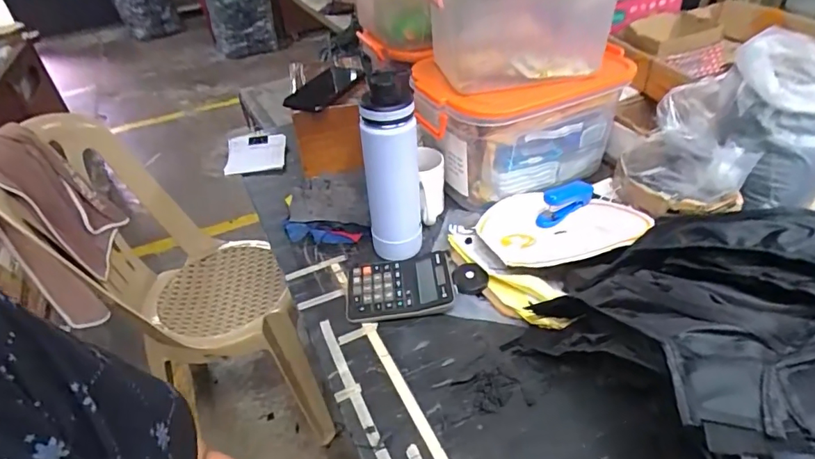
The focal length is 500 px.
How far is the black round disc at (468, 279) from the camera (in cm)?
68.5
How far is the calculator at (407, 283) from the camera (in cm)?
68.6
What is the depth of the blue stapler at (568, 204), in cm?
76.5
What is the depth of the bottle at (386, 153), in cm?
68.8
